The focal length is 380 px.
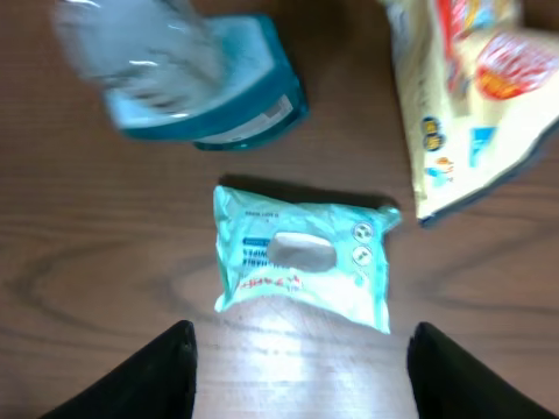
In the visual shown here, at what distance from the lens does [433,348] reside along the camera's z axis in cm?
7.5

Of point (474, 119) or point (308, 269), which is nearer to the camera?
point (474, 119)

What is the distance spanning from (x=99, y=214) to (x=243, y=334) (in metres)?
0.14

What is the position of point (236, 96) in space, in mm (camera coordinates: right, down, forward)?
(-15, -42, 140)

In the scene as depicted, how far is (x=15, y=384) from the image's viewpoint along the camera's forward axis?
311 millimetres

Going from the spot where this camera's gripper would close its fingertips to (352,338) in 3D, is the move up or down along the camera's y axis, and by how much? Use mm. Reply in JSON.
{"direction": "down", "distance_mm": 60}

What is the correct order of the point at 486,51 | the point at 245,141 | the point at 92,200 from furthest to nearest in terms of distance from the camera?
the point at 92,200, the point at 245,141, the point at 486,51

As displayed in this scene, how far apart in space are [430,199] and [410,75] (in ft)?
0.25

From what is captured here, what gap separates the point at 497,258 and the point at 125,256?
26.9 centimetres

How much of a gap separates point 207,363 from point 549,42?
0.964 feet

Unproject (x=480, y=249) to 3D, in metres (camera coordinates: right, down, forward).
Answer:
(0.140, 0.028, 0.255)

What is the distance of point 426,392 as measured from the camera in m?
0.08

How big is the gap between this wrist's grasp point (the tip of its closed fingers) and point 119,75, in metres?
0.08

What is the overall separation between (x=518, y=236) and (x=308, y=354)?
171mm

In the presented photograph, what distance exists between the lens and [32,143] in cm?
28.9

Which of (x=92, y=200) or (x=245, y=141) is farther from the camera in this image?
(x=92, y=200)

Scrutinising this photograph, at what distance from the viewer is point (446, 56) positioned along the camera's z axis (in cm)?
18.8

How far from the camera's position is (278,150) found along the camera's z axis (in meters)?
0.27

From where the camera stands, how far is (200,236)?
27.9 cm

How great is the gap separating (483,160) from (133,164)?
23.2 cm

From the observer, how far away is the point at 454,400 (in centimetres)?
6.4

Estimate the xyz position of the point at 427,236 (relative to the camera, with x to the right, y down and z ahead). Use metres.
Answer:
(0.104, 0.019, 0.259)

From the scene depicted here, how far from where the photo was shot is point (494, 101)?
0.610ft

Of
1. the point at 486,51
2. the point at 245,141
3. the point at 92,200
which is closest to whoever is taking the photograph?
the point at 486,51

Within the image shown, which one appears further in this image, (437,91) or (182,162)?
(182,162)

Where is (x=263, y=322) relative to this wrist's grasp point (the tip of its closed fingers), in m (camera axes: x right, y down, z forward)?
(-0.015, 0.050, 0.185)

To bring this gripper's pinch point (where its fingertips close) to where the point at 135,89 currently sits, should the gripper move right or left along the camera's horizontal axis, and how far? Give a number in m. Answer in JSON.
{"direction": "left", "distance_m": 0.042}
